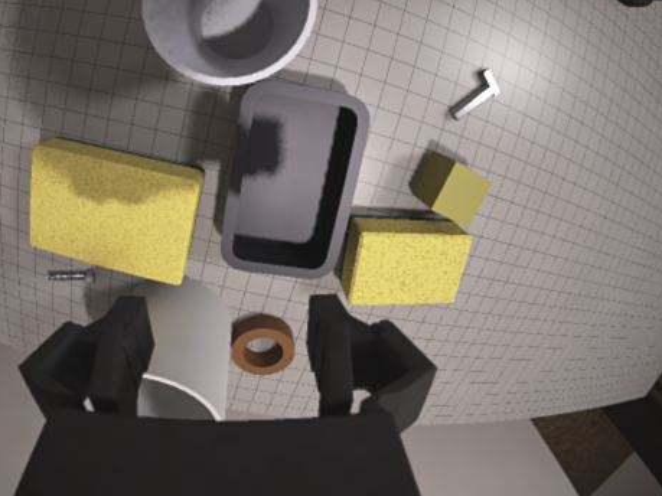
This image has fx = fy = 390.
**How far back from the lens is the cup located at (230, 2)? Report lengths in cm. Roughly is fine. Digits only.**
20

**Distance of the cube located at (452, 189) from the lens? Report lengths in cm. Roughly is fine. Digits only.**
25

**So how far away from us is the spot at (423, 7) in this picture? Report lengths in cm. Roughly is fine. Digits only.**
22

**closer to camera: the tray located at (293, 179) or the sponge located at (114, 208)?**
sponge

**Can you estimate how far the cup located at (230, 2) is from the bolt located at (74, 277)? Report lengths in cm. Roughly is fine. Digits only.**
23

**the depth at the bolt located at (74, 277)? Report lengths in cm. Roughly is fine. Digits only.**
25

